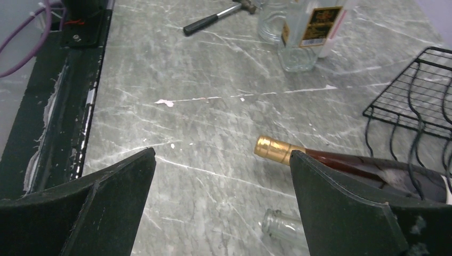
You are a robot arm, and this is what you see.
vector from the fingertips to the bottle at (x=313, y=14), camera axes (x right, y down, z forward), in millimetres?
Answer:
(123, -177, 176)
